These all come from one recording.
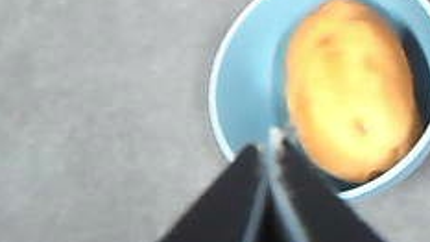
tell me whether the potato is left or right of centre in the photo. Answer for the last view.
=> Right
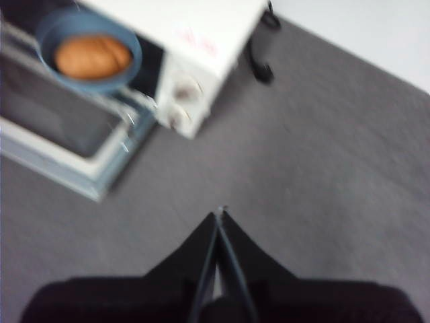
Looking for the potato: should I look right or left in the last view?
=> Left
